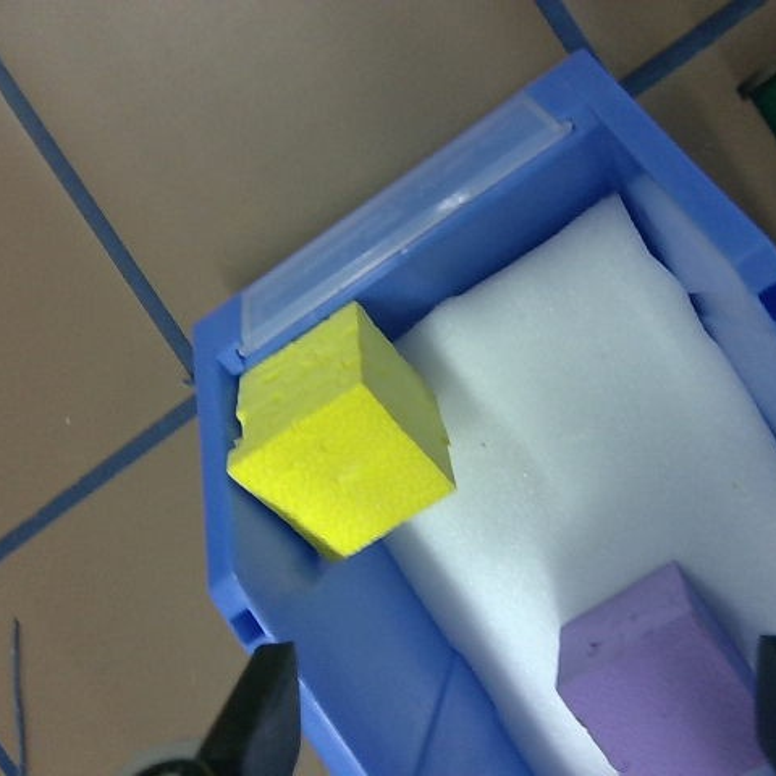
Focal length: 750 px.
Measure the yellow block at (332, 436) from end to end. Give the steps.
Real size ≈ 8.2 cm
Edge pixels: (277, 354), (392, 527)
Size in pixels = √((392 − 277)² + (527 − 354)²) = 208 px
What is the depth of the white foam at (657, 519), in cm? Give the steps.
Real size ≈ 16.8 cm
Edge pixels: (456, 647), (774, 446)
Size in pixels = √((774 − 456)² + (647 − 446)²) = 376 px
Distance from the camera = focal length × real size / size in pixels = 750 × 16.8 / 376 = 33.5 cm
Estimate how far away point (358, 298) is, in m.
0.30
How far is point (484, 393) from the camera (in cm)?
33.1
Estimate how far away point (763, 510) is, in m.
0.32
